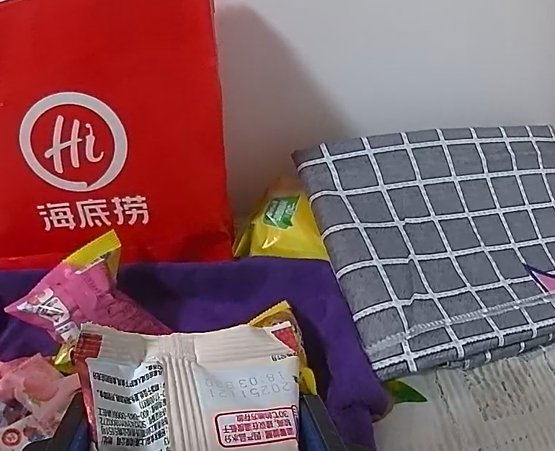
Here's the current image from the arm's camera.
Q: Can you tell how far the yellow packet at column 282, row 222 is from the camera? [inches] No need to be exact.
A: Around 16 inches.
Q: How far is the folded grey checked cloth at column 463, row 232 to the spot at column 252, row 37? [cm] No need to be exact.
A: I'd say 27 centimetres.
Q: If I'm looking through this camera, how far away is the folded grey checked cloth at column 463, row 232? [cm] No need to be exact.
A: That's 40 centimetres.
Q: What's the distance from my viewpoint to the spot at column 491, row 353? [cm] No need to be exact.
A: That's 33 centimetres.
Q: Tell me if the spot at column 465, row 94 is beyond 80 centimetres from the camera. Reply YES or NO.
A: NO
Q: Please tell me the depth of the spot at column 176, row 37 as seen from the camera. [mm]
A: Around 273 millimetres.
